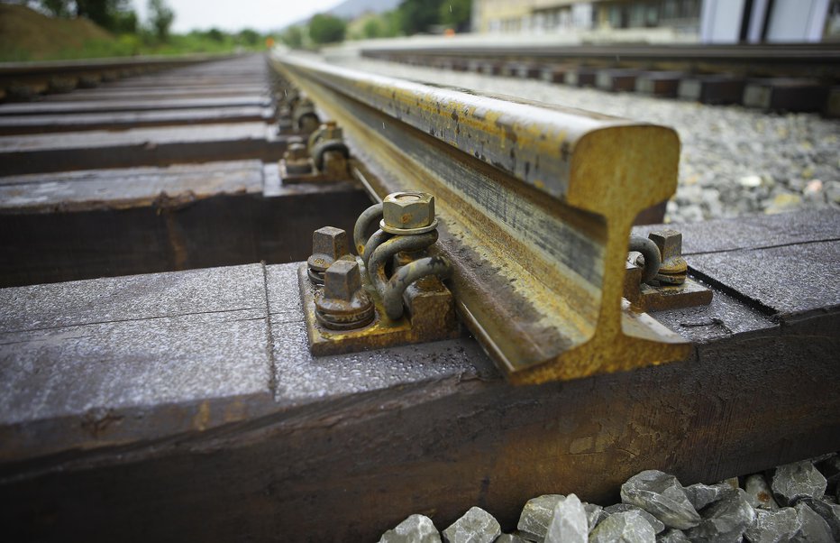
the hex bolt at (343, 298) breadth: 1.9 inches
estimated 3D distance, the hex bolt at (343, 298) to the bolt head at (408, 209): 3.1 inches
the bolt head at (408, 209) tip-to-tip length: 1.5 inches
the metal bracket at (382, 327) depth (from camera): 20.9 inches
